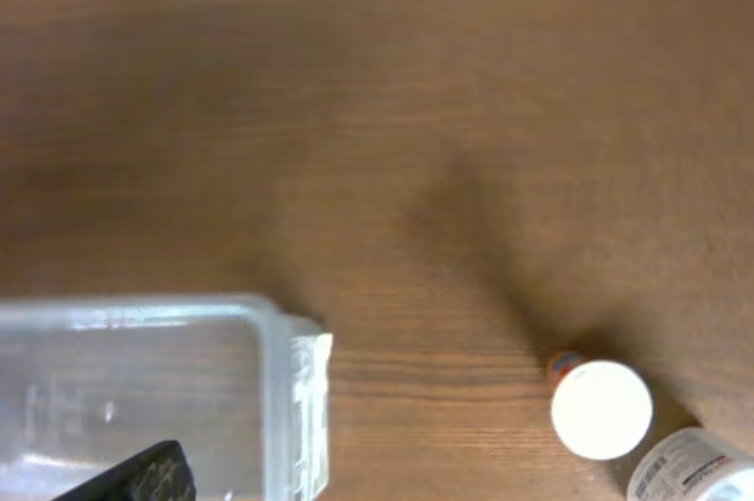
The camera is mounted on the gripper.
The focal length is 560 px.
Q1. Would you say the container at [57, 382] is left or right of the gripper?
A1. left

Q2. fingertips to the container at [57, 382], forward component along the tool axis only? Roughly is fine.
A2. 233 mm

